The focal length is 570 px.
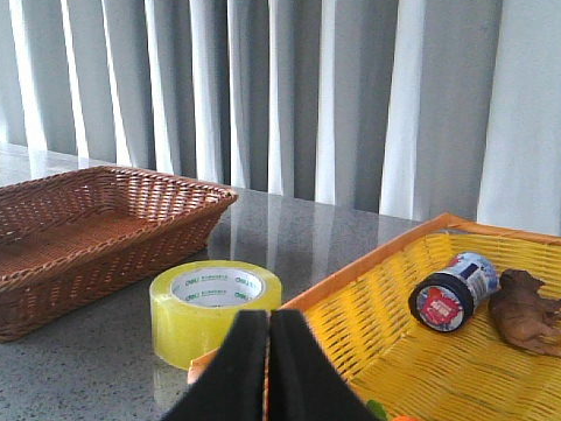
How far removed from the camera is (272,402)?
9.6 centimetres

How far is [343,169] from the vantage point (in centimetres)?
87.4

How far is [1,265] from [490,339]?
1.625 ft

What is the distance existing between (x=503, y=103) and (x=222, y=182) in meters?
0.498

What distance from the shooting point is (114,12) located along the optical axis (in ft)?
3.361

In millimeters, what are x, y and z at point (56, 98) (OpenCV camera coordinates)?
(-469, -234, 1198)

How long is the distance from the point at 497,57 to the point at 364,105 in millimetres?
197

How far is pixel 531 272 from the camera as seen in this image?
559mm

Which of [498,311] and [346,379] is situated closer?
[346,379]

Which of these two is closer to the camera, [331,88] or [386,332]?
[386,332]

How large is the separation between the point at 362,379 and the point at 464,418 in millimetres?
74

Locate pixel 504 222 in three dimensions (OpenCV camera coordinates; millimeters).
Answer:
(293, 15, 762)

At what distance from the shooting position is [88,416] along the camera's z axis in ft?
1.296

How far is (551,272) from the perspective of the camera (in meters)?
0.552

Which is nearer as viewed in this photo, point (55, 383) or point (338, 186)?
point (55, 383)

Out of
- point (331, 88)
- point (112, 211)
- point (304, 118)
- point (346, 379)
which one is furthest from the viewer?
point (304, 118)

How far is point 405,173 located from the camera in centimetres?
81.1

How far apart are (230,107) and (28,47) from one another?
18.20 inches

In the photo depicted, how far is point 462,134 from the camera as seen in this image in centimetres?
79.0

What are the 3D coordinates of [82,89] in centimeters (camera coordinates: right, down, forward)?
(-39.2, -23.9, 113.1)

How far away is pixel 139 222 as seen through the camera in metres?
0.745

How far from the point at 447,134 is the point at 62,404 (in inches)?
23.55

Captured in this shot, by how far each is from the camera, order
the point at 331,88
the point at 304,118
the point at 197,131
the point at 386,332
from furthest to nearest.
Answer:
the point at 197,131 → the point at 304,118 → the point at 331,88 → the point at 386,332
